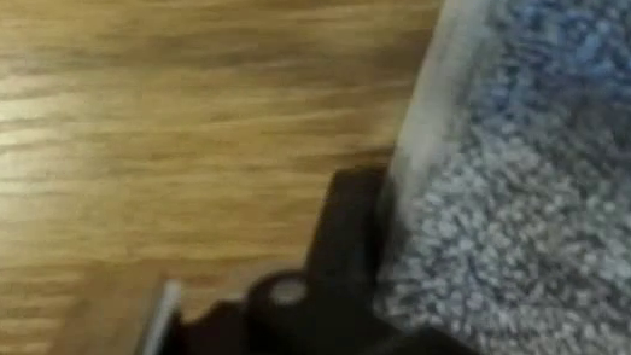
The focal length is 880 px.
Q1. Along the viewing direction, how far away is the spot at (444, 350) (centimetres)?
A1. Around 9.4cm

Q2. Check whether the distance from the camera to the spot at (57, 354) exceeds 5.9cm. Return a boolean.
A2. True

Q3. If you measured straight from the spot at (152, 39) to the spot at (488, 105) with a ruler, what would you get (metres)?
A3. Around 0.061m

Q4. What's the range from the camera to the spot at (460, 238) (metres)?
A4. Around 0.148m

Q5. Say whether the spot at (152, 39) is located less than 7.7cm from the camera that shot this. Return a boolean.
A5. False

